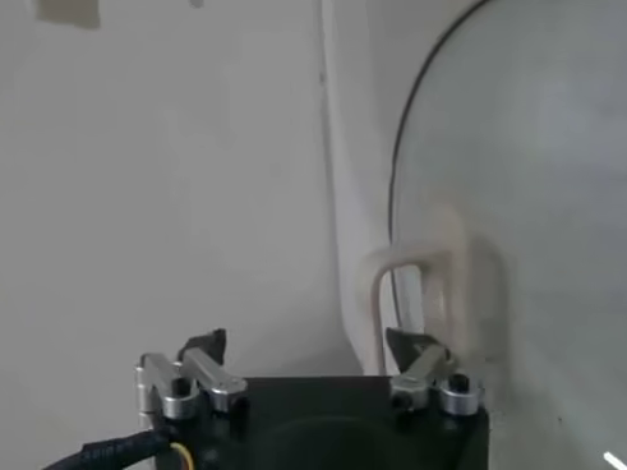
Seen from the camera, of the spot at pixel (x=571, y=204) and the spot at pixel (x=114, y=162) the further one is the spot at pixel (x=114, y=162).
